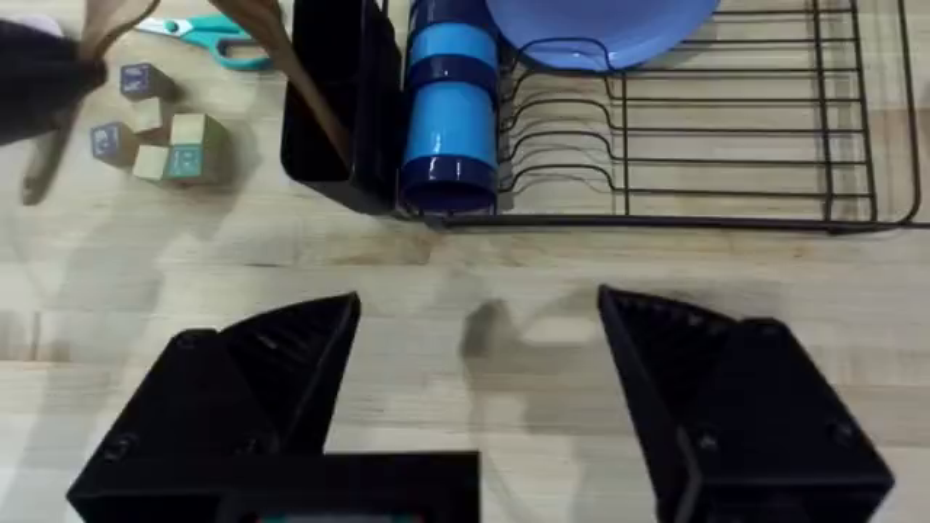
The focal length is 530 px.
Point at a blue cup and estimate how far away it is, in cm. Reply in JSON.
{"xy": [451, 154], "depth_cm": 37.7}
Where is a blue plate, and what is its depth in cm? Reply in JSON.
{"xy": [641, 28], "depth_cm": 43.3}
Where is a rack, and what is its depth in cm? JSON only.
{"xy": [718, 138], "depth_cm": 45.5}
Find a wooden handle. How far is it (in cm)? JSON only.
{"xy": [256, 26], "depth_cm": 32.5}
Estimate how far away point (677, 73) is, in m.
0.470
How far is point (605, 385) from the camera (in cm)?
42.8
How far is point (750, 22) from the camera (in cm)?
47.2
